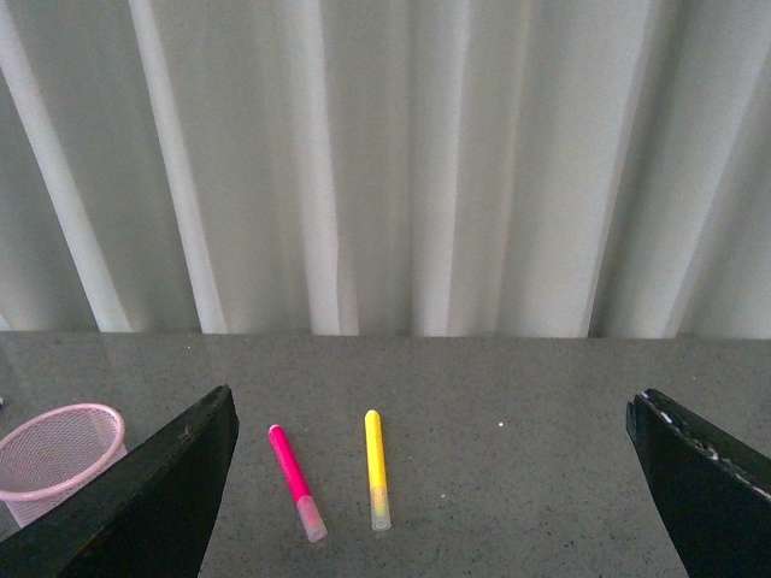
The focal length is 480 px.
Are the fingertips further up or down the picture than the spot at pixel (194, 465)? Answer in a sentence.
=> The fingertips are further up in the picture.
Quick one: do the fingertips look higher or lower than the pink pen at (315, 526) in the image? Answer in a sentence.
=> In the image, the fingertips appear higher than the pink pen at (315, 526).
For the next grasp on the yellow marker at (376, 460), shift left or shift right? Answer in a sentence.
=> Aligning the TCP with the yellow marker at (376, 460) requires a shift to the left.
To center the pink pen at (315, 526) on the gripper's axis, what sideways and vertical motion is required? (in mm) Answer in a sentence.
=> In the tool frame, pointing the fingers straight at the pink pen at (315, 526) calls for a shift of 66 millimetres to the left and 288 millimetres down.
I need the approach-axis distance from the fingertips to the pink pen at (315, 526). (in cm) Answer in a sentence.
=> The forward offset of the pink pen at (315, 526) from the gripper's fingertips along the gripper's axis is 16.5 centimetres.
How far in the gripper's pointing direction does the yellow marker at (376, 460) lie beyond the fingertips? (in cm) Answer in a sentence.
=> The gripper's remaining advance to be level with the yellow marker at (376, 460) is 22.7 centimetres.
